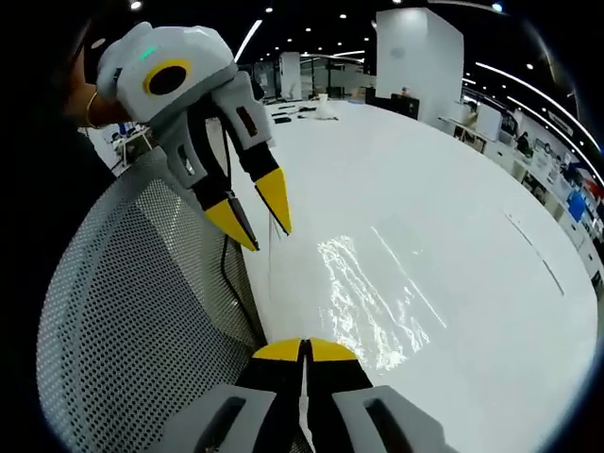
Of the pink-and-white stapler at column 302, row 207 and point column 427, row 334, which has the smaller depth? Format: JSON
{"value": null}

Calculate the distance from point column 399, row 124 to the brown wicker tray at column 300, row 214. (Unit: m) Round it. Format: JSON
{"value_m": null}

Please report the distance between the lens and the table at column 444, row 179. (Unit: m) Round it. Format: JSON
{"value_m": 0.39}

